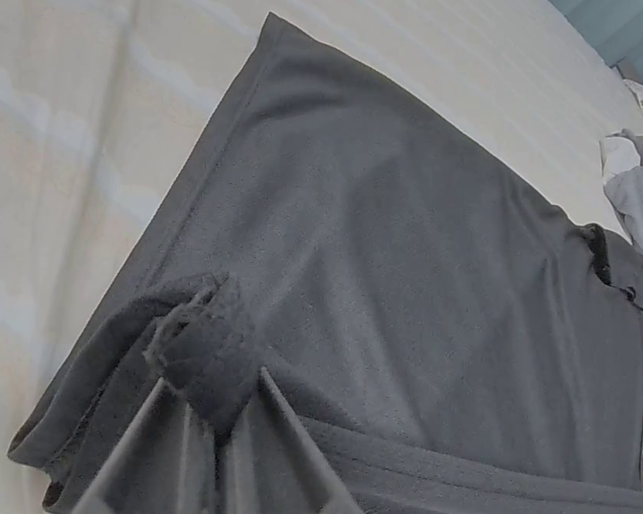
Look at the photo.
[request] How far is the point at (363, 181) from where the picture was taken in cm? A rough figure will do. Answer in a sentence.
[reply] That's 25 cm.
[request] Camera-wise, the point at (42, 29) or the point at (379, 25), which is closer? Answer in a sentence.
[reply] The closer one is the point at (42, 29).
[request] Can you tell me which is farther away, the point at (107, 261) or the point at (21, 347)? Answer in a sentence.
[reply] The point at (107, 261) is the farther one.
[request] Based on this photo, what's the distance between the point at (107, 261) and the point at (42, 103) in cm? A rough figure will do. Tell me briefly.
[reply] Roughly 8 cm.
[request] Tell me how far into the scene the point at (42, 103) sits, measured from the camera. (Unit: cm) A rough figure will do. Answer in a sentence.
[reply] The camera is 15 cm from the point at (42, 103).
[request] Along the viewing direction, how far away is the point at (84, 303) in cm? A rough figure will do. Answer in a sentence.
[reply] I'd say 14 cm.
